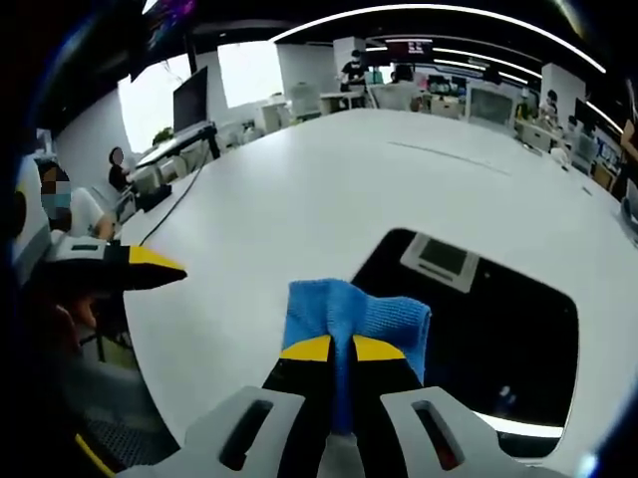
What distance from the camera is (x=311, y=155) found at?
0.410 meters

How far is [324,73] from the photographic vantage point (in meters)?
4.668

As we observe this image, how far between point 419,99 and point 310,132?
5.371 ft

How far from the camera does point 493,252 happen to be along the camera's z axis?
16.9cm

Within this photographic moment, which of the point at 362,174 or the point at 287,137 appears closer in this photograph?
the point at 362,174

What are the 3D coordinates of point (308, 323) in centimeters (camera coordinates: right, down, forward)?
(-1.5, 5.0, 12.3)

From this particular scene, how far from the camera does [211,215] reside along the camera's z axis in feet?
0.921

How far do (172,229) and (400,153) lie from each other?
43.8cm

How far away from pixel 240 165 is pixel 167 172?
3681mm

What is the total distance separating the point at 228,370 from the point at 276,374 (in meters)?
0.084

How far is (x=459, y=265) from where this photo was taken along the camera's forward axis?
0.159m

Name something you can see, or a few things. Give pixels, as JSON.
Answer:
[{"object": "mirror", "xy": [497, 329]}]

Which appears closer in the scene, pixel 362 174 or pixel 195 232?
pixel 195 232

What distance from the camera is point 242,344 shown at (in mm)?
135

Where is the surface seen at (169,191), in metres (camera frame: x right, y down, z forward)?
(-0.406, -0.129, 0.399)

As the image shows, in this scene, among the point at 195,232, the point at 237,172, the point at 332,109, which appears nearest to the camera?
the point at 195,232

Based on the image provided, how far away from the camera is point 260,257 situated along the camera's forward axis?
203 mm

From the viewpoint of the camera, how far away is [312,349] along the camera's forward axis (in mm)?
92
